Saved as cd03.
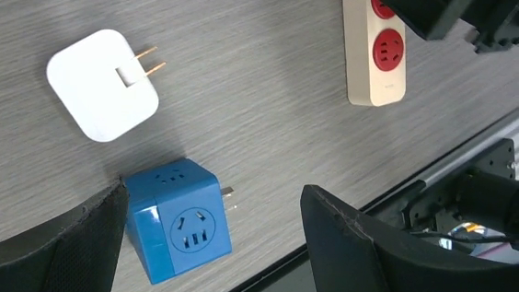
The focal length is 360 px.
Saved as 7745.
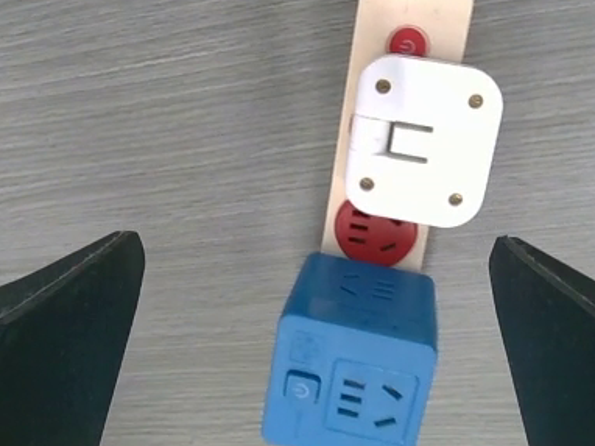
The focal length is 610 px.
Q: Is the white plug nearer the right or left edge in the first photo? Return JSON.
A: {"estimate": "left"}
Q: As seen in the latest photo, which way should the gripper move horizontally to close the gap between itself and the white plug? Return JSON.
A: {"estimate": "right"}
